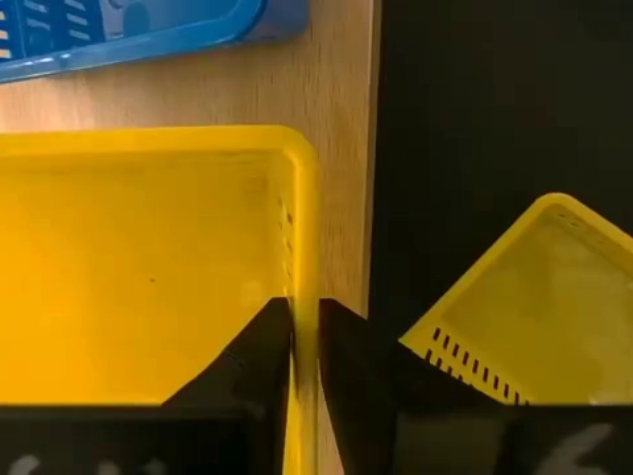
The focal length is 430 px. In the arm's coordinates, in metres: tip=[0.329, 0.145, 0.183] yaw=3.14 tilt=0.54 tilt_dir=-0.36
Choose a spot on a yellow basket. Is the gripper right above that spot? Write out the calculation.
Yellow basket: at (77, 277)
Spot straight below the gripper: (355, 279)
Gap right in the image ≈ -0.102 m
Gap up in the image ≈ -0.005 m
Image right, in the arm's axes = (cos(yaw), sin(yaw)) = (cos(3.14), sin(3.14)) = (-1.000, 0.002)
Image up, in the arm's axes = (-sin(yaw), cos(yaw)) = (-0.002, -1.000)
Move = gap right × image right + gap up × image up = -0.102 × (-1.000, 0.002) + (-0.005) × (-0.002, -1.000) = (0.102, 0.005) m
New position = tip + move = (0.329, 0.145) + (0.102, 0.005) = (0.431, 0.150) m
Length of the move = √(0.102² + 0.005²) = 0.102 m
Lined up (within 0.02 m)? 0.102 ≥ 0.02, so no
